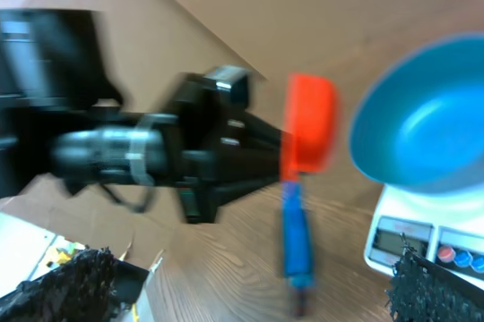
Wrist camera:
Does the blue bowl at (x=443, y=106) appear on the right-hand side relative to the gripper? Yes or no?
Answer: yes
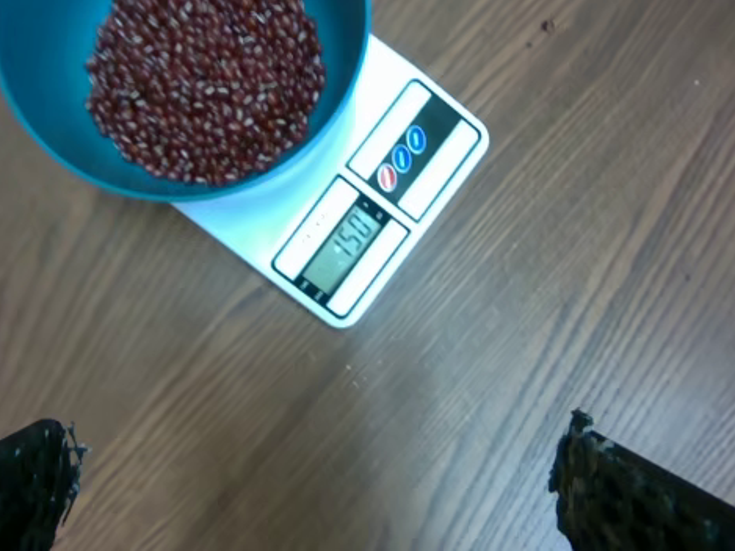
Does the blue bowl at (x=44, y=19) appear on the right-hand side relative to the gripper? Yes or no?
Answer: no
